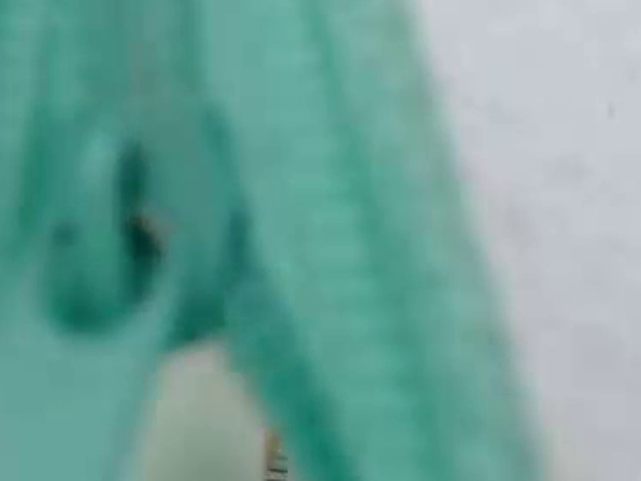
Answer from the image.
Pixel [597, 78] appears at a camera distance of 25.1cm.
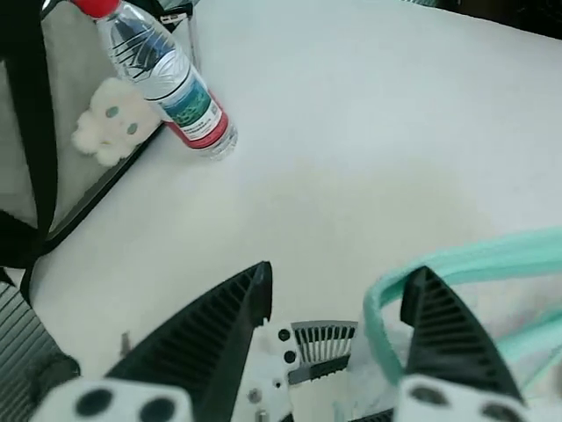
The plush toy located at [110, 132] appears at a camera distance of 47.3cm.
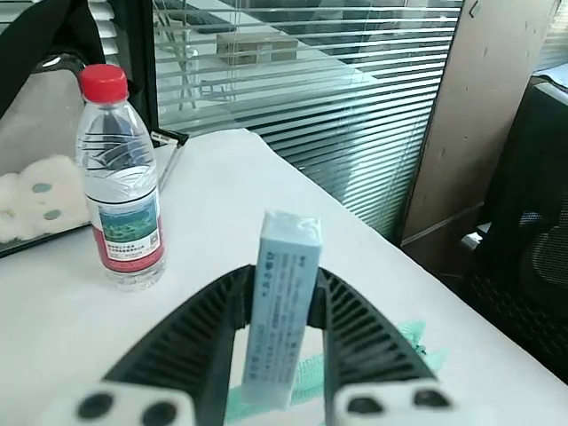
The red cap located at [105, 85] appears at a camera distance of 29.1cm.
